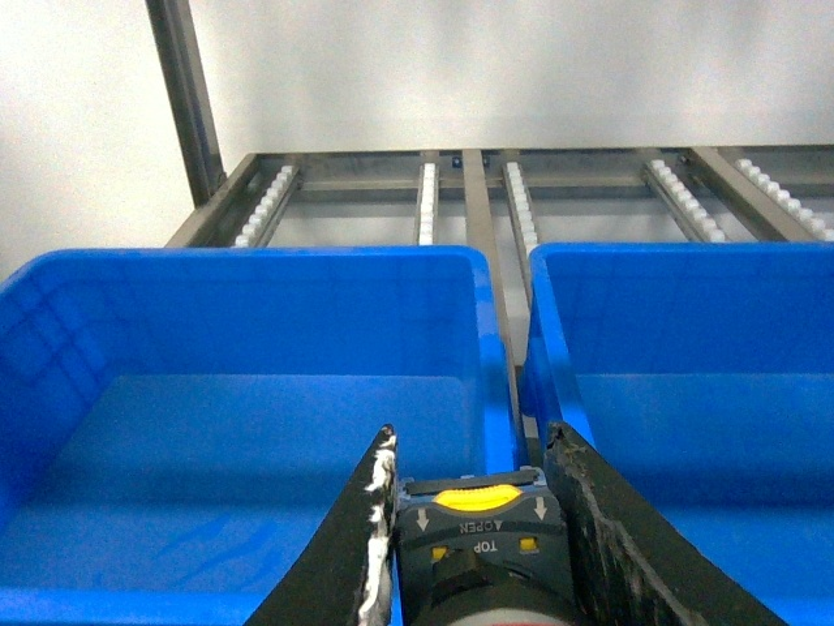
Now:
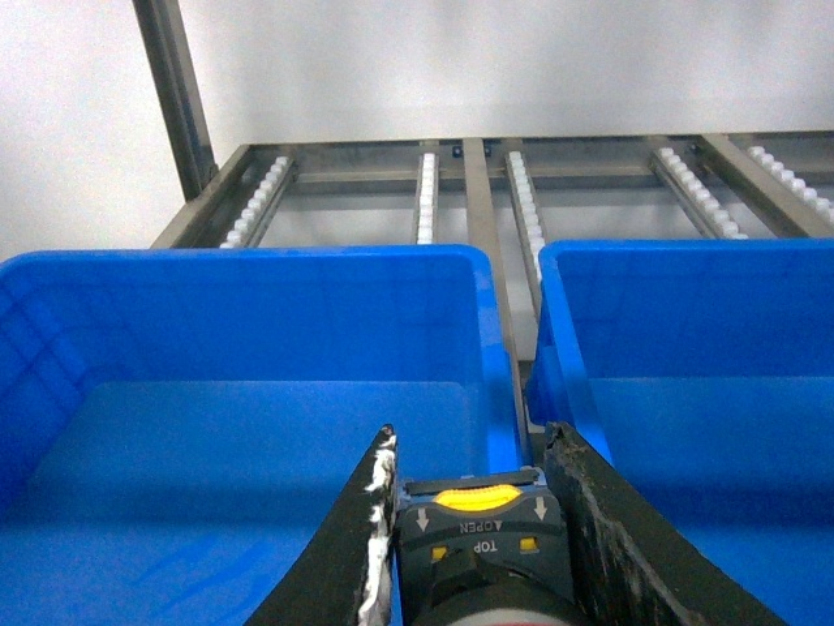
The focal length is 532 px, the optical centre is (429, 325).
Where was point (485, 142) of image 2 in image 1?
[483, 153]
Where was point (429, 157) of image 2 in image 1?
[429, 166]
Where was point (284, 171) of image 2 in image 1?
[290, 179]
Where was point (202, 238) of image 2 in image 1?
[212, 241]
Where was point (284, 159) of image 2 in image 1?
[290, 168]
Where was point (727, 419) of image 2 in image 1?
[709, 412]
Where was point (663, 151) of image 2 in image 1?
[655, 163]
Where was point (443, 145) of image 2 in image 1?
[443, 155]
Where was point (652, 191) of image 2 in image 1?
[644, 201]
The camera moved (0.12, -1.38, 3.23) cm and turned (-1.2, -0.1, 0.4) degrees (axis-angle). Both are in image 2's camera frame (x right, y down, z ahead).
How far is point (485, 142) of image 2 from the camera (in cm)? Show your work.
Match in image 1: (483, 153)
Lens distortion: small
Corrected for the turn = (483, 153) rotated by (1.2, 0.1, -0.4) degrees = (483, 140)
Shift in x = 483 - 485 = -2 px, too small to triangulate
Estimated depth ~ 103.0 cm
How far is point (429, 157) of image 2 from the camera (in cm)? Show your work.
Match in image 1: (429, 166)
Lens distortion: small
Corrected for the turn = (429, 166) rotated by (1.2, 0.1, -0.4) degrees = (429, 154)
Shift in y = 154 - 157 = -3 px, too small to triangulate
Estimated depth ~ 100.9 cm
